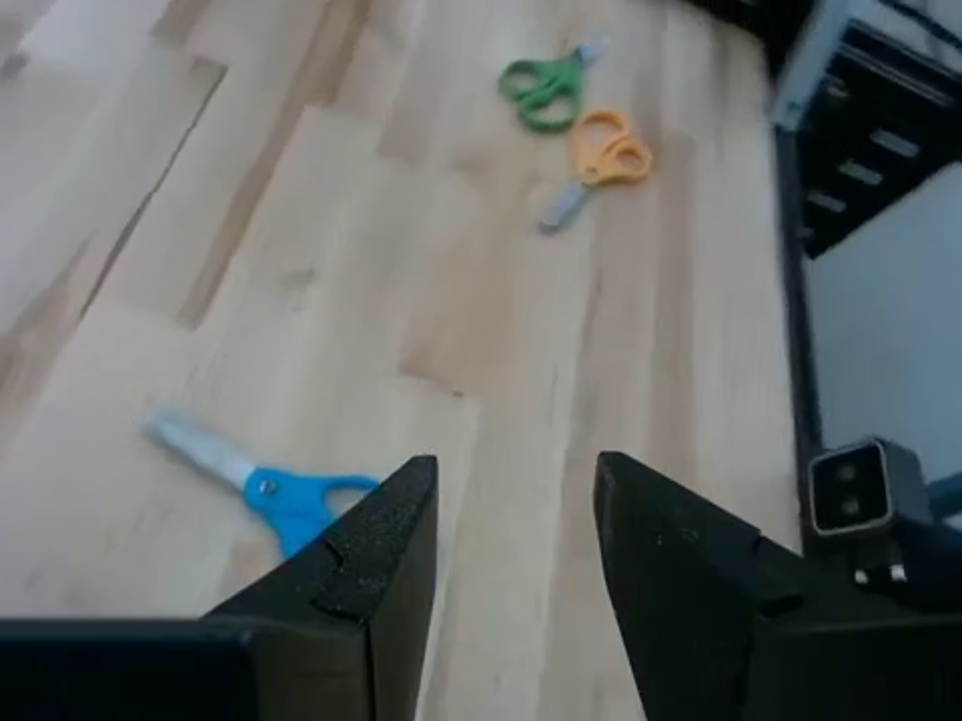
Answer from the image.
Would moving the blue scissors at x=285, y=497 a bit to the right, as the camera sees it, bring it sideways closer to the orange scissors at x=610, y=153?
yes
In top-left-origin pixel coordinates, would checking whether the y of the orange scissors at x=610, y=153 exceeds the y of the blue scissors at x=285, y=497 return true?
no
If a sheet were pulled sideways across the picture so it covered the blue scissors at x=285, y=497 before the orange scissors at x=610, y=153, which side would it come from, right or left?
left
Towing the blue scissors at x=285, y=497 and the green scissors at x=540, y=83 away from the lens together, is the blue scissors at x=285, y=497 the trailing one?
yes
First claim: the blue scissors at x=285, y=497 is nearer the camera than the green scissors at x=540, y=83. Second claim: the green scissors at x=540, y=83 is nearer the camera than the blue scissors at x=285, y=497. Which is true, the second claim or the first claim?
the first claim
